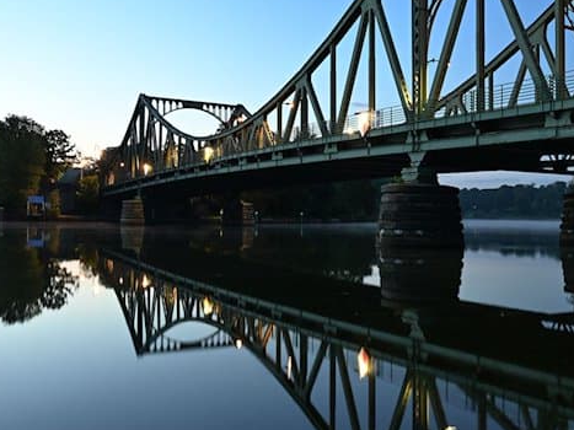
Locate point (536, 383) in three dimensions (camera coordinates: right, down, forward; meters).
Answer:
(3.41, 2.31, 8.86)

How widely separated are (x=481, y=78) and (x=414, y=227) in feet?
27.0

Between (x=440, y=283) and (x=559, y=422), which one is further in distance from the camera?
(x=440, y=283)

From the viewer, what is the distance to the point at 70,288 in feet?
72.8

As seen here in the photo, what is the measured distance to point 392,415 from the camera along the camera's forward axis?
7.77m

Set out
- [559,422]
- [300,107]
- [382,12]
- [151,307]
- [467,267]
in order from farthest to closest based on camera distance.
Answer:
1. [300,107]
2. [382,12]
3. [467,267]
4. [151,307]
5. [559,422]

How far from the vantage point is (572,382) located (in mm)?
8926

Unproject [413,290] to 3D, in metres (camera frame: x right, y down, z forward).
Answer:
(3.90, 2.31, 20.16)

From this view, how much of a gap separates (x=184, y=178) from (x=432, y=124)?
150ft

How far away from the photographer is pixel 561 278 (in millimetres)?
24723

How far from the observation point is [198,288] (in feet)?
73.2

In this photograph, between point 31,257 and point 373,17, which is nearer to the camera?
point 31,257

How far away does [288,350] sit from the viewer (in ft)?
39.1

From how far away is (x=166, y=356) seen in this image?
38.6 feet

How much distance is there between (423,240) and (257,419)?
27875 mm

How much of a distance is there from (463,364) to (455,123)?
23210 mm

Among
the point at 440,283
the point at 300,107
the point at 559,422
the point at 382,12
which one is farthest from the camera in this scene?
the point at 300,107

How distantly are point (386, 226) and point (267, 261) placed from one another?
6.61 meters

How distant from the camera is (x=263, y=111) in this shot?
63.5 meters

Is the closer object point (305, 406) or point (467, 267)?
point (305, 406)

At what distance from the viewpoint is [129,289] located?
73.0 ft

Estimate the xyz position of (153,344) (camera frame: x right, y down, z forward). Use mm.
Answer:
(-2549, 2488, 12906)

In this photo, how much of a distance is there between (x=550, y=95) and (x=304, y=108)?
31.2 meters
